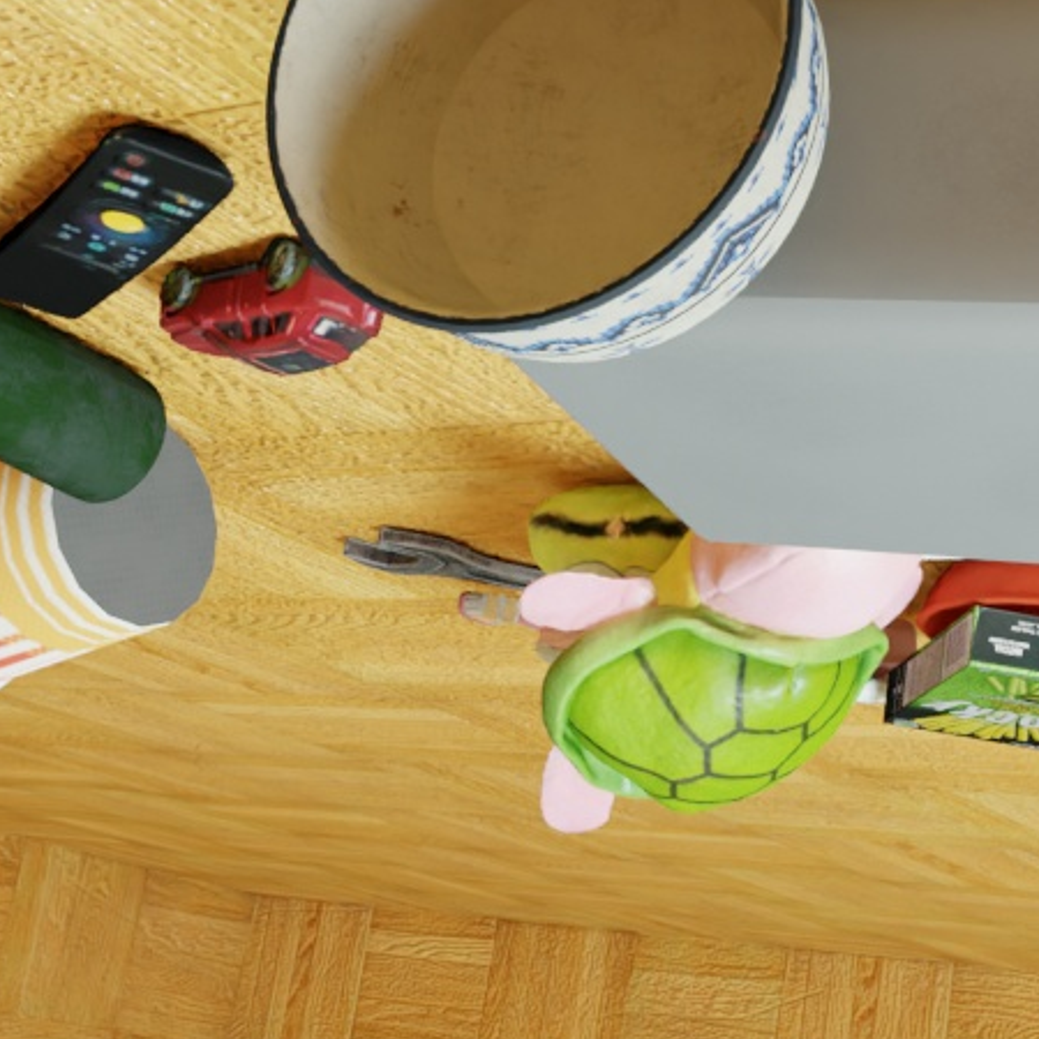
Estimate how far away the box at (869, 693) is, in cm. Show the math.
Endpoints: (535, 655), (918, 648)
Real span ≈ 17.8 cm
Span in the image = sqrt((918 - 535)^2 + (655 - 648)^2) = 383 px
Focal length ≈ 2120 px
Depth = focal length * real span / span in the image = 2120 * 17.8 / 383 = 98.5 cm
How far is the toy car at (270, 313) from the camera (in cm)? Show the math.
Endpoints: (170, 338), (350, 289)
Real span ≈ 6.2 cm
Span in the image = sqrt((350 - 170)^2 + (338 - 289)^2) = 187 px
Depth = focal length * real span / span in the image = 2120 * 6.2 / 187 = 70.3 cm
